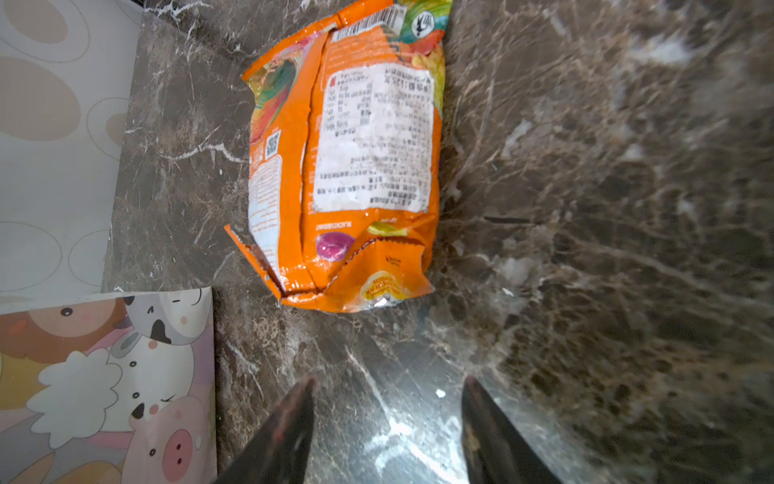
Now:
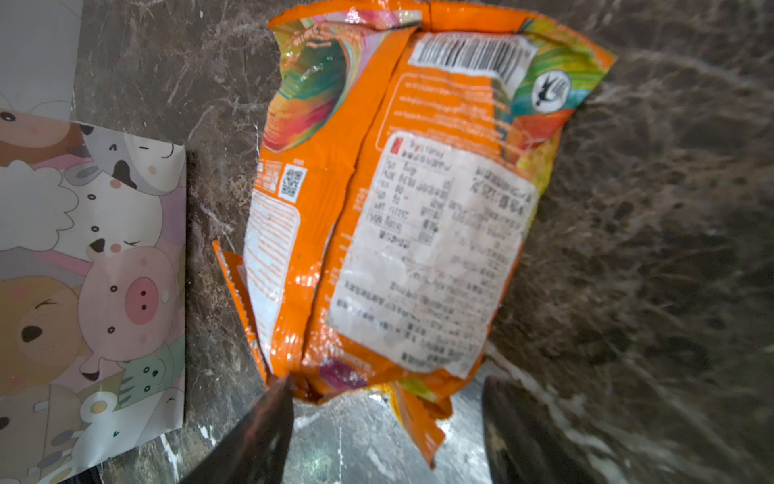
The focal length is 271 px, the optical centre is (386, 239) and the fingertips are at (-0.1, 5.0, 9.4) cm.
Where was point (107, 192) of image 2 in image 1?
[146, 355]
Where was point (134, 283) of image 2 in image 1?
[170, 440]
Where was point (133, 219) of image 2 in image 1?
[168, 374]
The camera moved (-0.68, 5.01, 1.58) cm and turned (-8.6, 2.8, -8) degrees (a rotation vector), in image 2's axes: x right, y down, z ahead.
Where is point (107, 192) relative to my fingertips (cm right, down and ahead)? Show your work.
In image 1: (146, 355)
Lens distortion: small, but non-square pixels can throw off triangulation
Depth by eye: about 17.0 cm
Right of the camera: about -17.6 cm
Down from the camera: about -2.8 cm
From the fingertips = (right, down, depth) - fingertips = (-17.6, -2.8, 17.0) - (-0.1, 5.0, 9.4) = (-17.5, -7.8, 7.6) cm
Between the fingers? no
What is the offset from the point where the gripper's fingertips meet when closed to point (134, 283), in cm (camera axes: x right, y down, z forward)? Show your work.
In image 1: (170, 440)
Lens distortion: small, but non-square pixels can throw off triangulation
Depth by eye: about 17.5 cm
Right of the camera: about -16.4 cm
Down from the camera: about 2.7 cm
From the fingertips = (right, down, depth) - fingertips = (-16.4, 2.7, 17.5) - (-0.1, 5.0, 9.4) = (-16.3, -2.3, 8.1) cm
Between the fingers? no
